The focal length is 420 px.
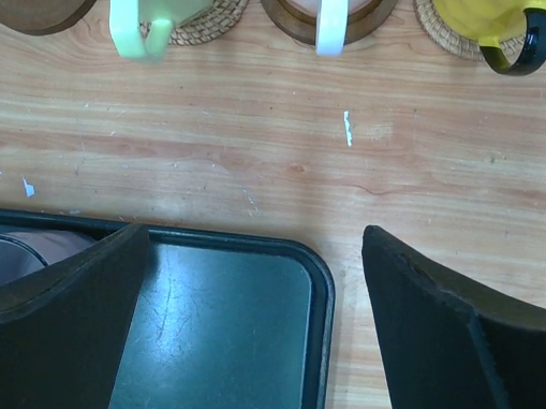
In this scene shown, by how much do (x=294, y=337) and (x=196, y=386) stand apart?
3.29 inches

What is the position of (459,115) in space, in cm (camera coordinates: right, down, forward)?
(13.7, -6.5, 30.2)

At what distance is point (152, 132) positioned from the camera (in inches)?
12.49

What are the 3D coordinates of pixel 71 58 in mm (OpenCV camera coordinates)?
(-158, -115, 319)

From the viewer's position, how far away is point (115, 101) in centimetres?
31.8

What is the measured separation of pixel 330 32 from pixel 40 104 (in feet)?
0.780

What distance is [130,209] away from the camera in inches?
12.64

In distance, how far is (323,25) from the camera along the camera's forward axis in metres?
0.220

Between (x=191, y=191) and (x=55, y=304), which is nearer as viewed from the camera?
(x=55, y=304)

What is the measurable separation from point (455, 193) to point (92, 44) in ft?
0.979

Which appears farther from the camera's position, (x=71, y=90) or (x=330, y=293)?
(x=71, y=90)

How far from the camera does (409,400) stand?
0.104 meters

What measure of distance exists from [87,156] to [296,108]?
0.166 m

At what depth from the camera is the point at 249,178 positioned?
1.030 feet

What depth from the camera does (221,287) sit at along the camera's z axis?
31.8cm

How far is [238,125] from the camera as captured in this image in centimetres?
31.3

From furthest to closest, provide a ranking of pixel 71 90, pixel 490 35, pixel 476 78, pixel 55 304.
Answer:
pixel 71 90 > pixel 476 78 > pixel 490 35 > pixel 55 304

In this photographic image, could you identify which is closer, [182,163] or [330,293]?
[330,293]

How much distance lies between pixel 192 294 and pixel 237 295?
0.034 metres

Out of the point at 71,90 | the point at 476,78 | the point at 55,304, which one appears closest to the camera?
the point at 55,304

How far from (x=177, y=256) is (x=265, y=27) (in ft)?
0.609

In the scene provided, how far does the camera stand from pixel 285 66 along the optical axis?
1.012 feet

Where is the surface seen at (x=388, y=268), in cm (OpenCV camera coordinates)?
(3.3, 1.8, 11.9)
